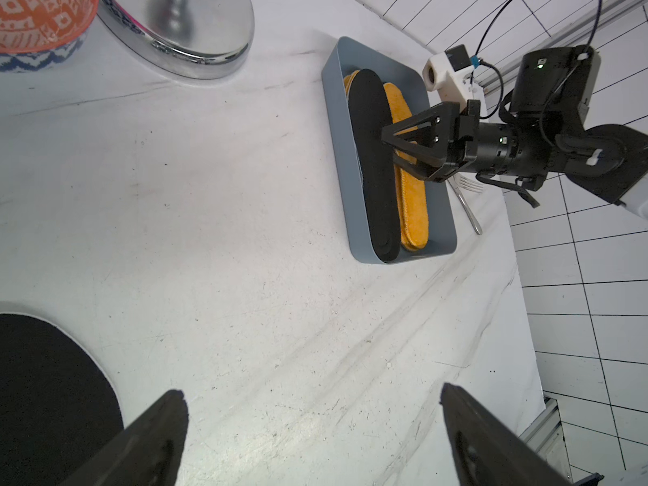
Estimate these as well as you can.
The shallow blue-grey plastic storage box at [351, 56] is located 38.9 cm from the end effector's fingertips.
